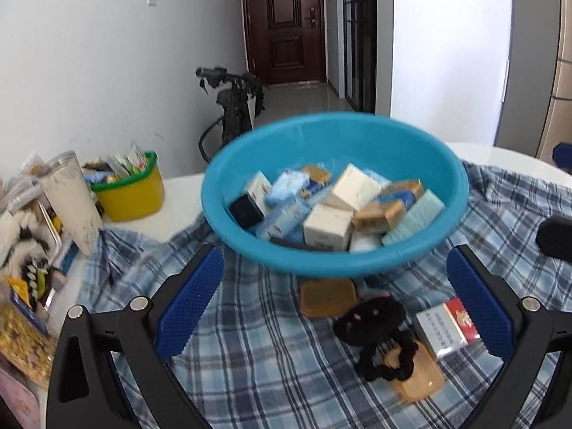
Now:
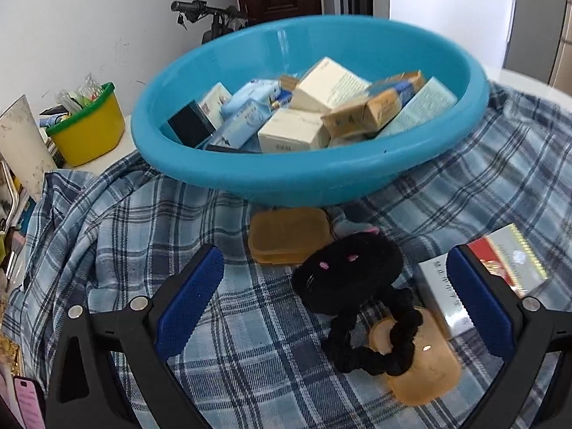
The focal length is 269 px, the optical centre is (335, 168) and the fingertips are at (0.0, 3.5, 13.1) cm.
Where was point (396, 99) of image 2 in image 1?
[403, 208]
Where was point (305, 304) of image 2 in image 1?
[341, 341]
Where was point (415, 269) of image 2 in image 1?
[413, 318]
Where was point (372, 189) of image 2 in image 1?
[384, 266]
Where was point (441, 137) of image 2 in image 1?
[434, 238]
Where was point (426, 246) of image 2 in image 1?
[420, 303]
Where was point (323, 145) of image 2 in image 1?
[350, 235]
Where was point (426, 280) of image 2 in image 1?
[420, 325]
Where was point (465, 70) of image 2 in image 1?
[453, 176]
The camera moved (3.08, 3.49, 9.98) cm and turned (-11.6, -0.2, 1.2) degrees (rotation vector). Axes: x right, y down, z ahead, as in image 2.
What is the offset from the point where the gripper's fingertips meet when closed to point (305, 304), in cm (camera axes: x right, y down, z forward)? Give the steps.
Match in image 1: (341, 341)
Lens distortion: too large to triangulate
Depth by eye ≈ 14.4 cm
Right of the camera ≈ -1.8 cm
Down from the camera ≈ 8.0 cm
Offset = (right, down, depth) - fingertips = (-1.8, 8.0, 14.4) - (0.0, 3.5, 13.1) = (-1.8, 4.5, 1.3) cm
Between the fingers? no
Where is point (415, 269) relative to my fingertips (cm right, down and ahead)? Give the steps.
Match in image 1: (413, 318)
Lens distortion: too large to triangulate
Depth by eye ≈ 16.6 cm
Right of the camera ≈ 5.3 cm
Down from the camera ≈ 6.8 cm
Offset = (right, down, depth) - fingertips = (5.3, 6.8, 16.6) - (0.0, 3.5, 13.1) = (5.3, 3.3, 3.5) cm
Between the fingers? no
